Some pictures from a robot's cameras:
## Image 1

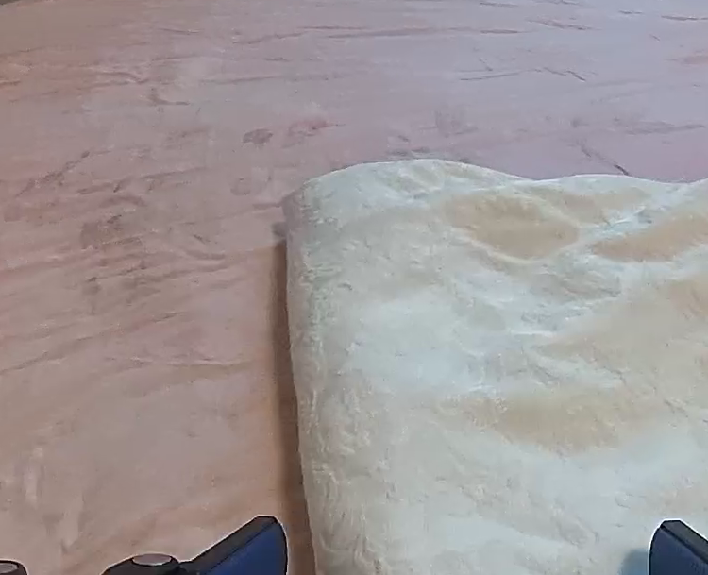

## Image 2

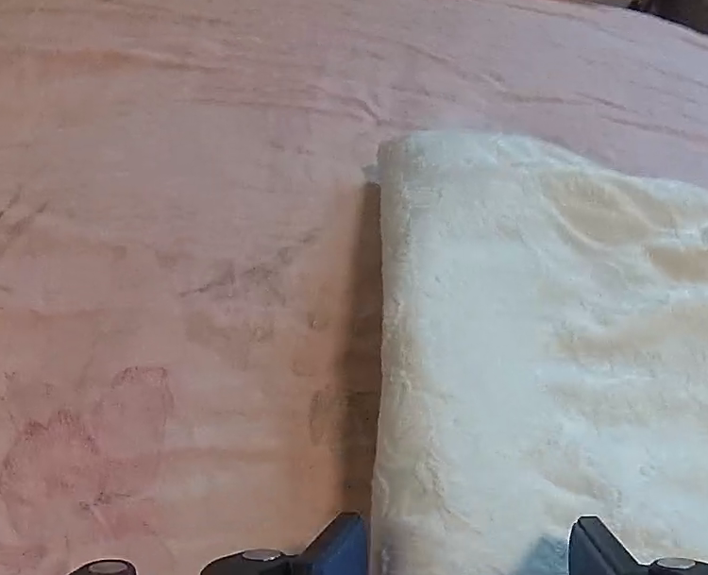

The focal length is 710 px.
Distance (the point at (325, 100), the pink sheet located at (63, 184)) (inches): 5.7
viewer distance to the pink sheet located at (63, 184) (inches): 11.3
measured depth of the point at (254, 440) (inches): 8.0
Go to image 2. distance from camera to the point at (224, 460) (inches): 7.7
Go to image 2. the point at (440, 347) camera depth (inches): 7.7
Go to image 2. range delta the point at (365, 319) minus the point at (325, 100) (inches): -4.6
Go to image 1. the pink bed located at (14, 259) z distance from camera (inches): 11.2
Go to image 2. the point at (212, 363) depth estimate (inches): 8.8
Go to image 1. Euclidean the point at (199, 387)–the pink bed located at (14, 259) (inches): 5.1
